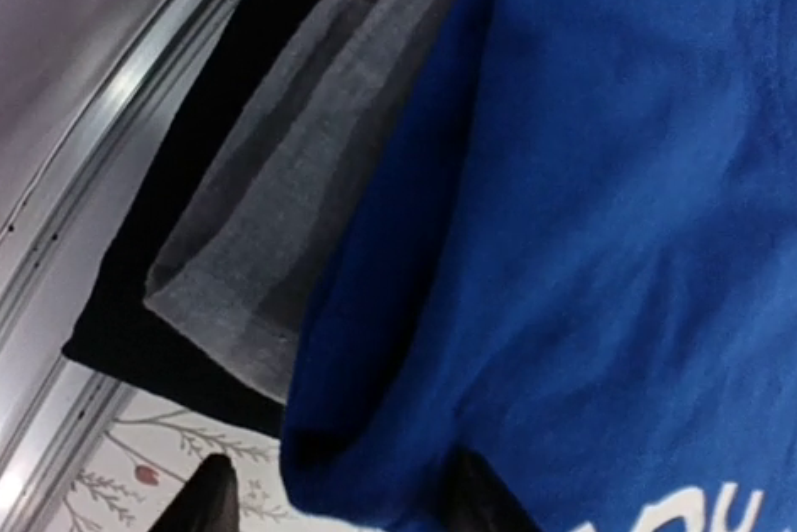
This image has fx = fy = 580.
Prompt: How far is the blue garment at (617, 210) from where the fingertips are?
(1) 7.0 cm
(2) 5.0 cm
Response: 1

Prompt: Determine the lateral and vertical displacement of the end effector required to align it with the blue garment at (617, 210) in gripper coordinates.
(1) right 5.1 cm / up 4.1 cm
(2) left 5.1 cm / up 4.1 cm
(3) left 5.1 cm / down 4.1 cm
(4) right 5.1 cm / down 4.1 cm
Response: 1

